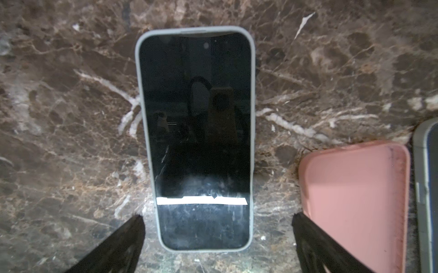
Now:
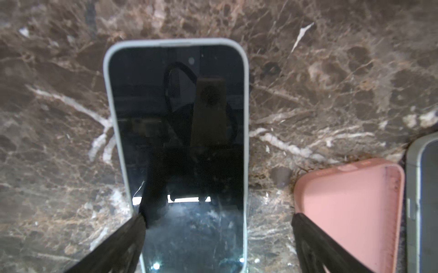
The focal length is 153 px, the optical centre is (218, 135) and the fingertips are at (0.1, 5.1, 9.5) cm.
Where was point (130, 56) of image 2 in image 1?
[156, 43]
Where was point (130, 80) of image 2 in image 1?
[155, 63]
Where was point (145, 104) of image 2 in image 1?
[166, 83]
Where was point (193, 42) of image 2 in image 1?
[208, 30]
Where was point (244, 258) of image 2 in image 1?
[251, 234]
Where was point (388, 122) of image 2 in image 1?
[392, 104]
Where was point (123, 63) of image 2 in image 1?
[150, 49]
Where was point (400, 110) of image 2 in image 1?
[404, 93]
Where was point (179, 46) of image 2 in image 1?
[196, 34]
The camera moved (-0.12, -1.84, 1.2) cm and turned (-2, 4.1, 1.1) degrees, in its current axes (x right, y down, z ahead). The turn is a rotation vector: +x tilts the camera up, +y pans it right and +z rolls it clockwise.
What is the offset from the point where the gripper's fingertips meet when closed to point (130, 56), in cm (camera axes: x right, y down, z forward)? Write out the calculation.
In image 1: (156, 43)
Lens distortion: small
Corrected for the turn = (156, 43) rotated by (2, -4.1, -1.1) degrees = (139, 34)
Disparity in y = 34 − 56 = -22 px
Pixels from centre = 34 − 135 = -101 px
Depth = (focal length × move down − pixels from centre × move ahead) ÷ disparity = (153 × (-1.84) − (-101) × 1.2) ÷ (-22) = (-281.52 − (-121.2)) ÷ (-22) = -160.32 ÷ (-22) = 7.3 cm
Right of the camera ≈ -4.2 cm
Down from the camera ≈ -3.5 cm
Offset = (right, down, depth) − fingertips = (-4.2, -3.5, 7.3) − (0.1, 5.1, 9.5) = (-4.3, -8.6, -2.2) cm
Would closing now pinch that exact spot? no
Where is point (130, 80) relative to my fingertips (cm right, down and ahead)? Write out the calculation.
In image 1: (155, 63)
Lens distortion: small
Corrected for the turn = (155, 63) rotated by (2, -4.1, -1.1) degrees = (139, 55)
Disparity in y = 55 − 80 = -25 px
Pixels from centre = 55 − 135 = -80 px
Depth = (focal length × move down − pixels from centre × move ahead) ÷ disparity = (153 × (-1.84) − (-80) × 1.2) ÷ (-25) = (-281.52 − (-96)) ÷ (-25) = -185.52 ÷ (-25) = 7.4 cm
Right of the camera ≈ -4.3 cm
Down from the camera ≈ -2.5 cm
Offset = (right, down, depth) − fingertips = (-4.3, -2.5, 7.4) − (0.1, 5.1, 9.5) = (-4.4, -7.6, -2.1) cm
Would closing now pinch that exact spot? no
